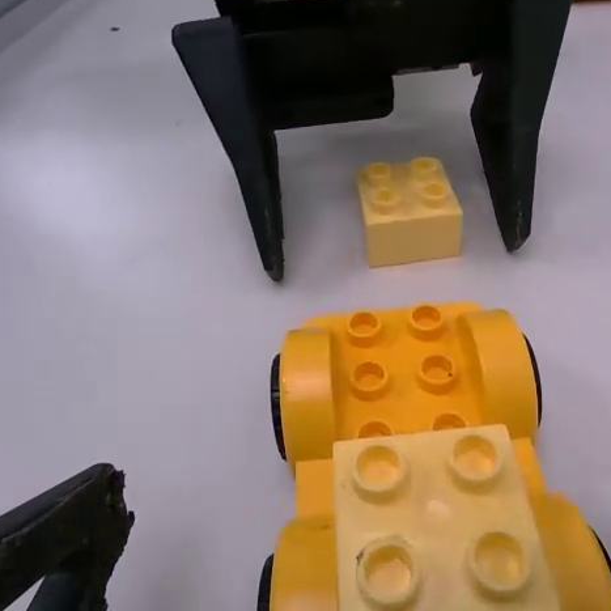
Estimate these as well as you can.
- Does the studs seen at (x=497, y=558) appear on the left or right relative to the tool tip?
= right
